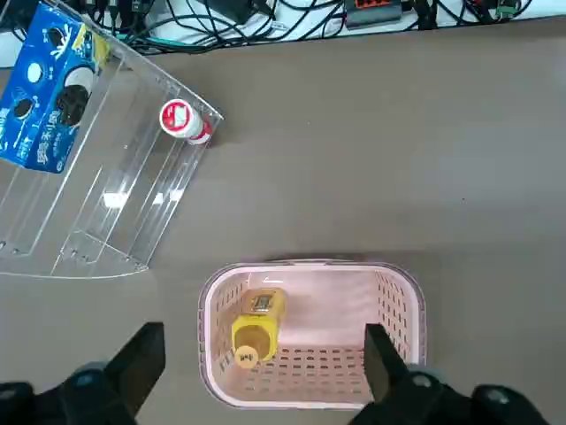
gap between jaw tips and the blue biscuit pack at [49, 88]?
About 38.9 centimeters
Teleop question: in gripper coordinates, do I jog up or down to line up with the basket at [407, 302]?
Down
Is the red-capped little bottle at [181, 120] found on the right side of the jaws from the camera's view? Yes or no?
No
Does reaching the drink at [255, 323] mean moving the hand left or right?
Left
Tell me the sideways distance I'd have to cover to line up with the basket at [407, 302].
Right: 16.8 centimeters
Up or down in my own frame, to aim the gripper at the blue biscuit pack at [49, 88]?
Up
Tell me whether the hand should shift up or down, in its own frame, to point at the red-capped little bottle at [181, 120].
Up
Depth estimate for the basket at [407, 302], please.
About 45.8 centimeters
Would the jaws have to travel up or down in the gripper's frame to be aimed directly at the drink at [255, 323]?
Down
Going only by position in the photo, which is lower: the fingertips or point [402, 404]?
Point [402, 404]
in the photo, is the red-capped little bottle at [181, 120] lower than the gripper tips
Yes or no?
No
